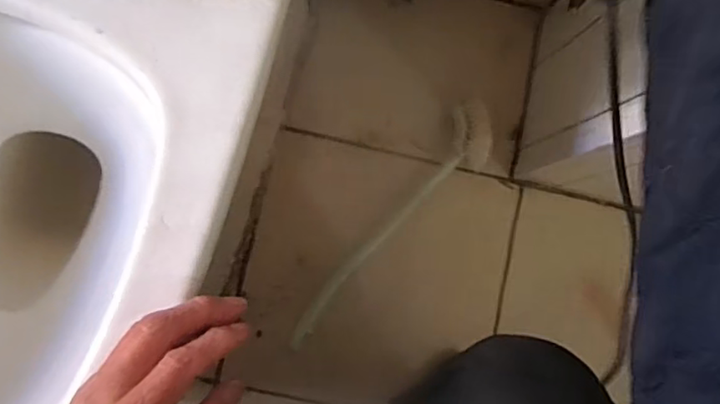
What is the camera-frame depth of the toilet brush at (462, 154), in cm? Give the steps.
Opposite edges: (480, 100), (296, 349)
Physical size across the line of sight ≈ 39.0 cm
Size in pixels = √((480 - 296)² + (349 - 100)²) = 310 px
Focal length ≈ 600 px
Depth = focal length × physical size / size in pixels = 600 × 39.0 / 310 = 75.5 cm
